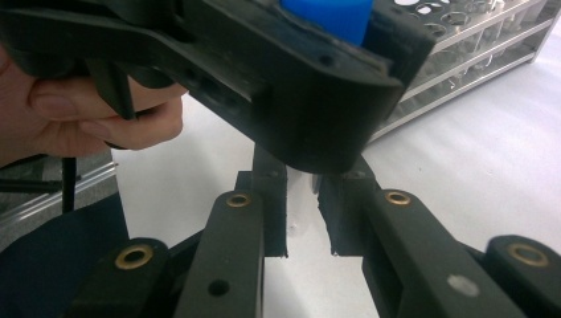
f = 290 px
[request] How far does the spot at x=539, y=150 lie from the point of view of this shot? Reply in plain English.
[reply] The spot at x=539, y=150 lies at roughly 20.8 cm from the camera.
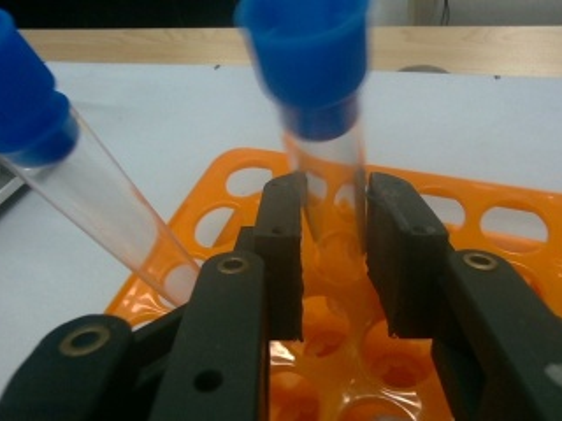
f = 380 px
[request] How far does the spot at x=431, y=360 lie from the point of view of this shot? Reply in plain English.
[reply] The spot at x=431, y=360 lies at roughly 8.0 cm from the camera.
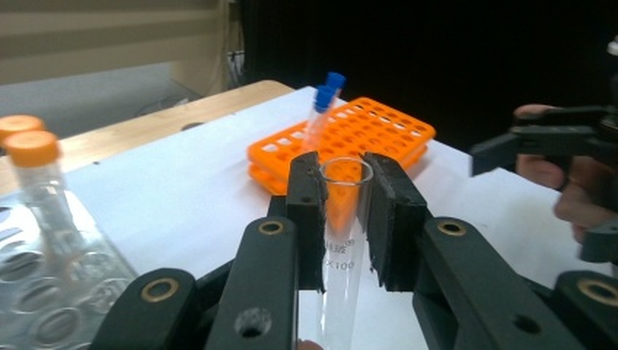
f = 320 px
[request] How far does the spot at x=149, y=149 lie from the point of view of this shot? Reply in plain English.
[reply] The spot at x=149, y=149 lies at roughly 38.1 cm from the camera.
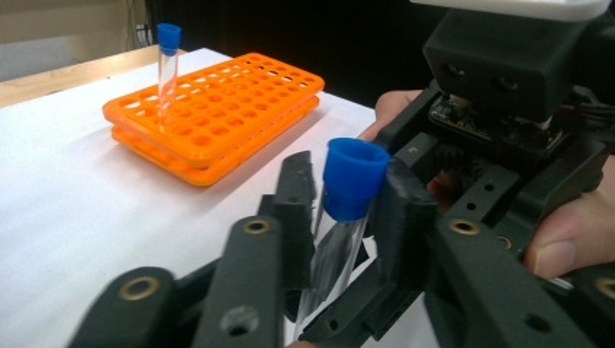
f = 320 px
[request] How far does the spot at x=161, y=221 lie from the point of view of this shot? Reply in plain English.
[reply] The spot at x=161, y=221 lies at roughly 25.8 cm from the camera.
